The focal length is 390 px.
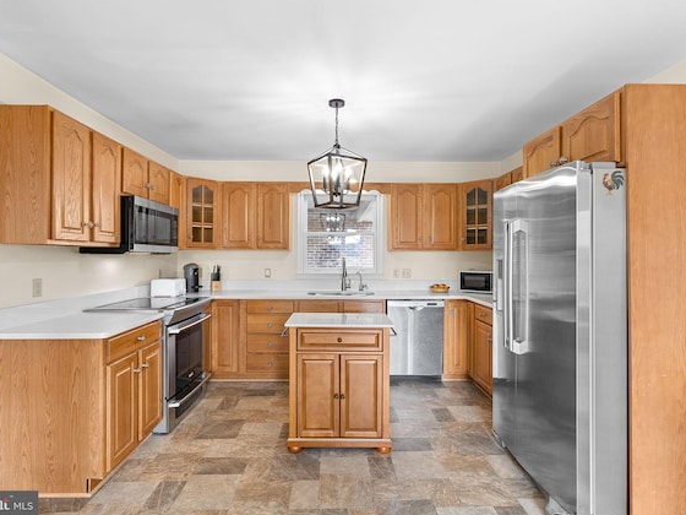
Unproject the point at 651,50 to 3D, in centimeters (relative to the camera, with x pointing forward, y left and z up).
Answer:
(218, -174, 116)

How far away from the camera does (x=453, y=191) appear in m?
4.56

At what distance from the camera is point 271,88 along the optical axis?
2.72m

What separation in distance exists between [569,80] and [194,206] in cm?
368

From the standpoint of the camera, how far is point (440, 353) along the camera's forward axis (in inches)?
165

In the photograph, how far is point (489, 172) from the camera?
482cm

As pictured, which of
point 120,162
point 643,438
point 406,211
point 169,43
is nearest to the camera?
point 643,438

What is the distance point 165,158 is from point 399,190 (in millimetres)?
2721

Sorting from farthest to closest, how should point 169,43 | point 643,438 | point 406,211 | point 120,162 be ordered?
1. point 406,211
2. point 120,162
3. point 169,43
4. point 643,438

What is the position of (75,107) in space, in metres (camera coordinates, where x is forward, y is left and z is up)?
(2.95, 2.02, 1.13)

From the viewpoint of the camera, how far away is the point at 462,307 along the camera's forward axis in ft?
13.9

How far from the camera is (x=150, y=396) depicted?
2.76 metres

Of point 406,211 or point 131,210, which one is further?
point 406,211

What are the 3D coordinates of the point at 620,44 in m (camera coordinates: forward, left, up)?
(2.12, -1.52, 1.17)

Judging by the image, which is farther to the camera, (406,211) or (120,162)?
(406,211)

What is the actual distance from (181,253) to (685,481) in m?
4.77

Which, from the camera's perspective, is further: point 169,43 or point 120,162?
point 120,162

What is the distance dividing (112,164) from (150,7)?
132 cm

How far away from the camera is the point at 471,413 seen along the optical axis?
3376mm

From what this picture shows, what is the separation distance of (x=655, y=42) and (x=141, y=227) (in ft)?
11.7

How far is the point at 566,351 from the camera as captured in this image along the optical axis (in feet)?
6.35

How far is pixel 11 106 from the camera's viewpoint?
2.19 meters

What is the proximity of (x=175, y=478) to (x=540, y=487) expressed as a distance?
2.16 metres
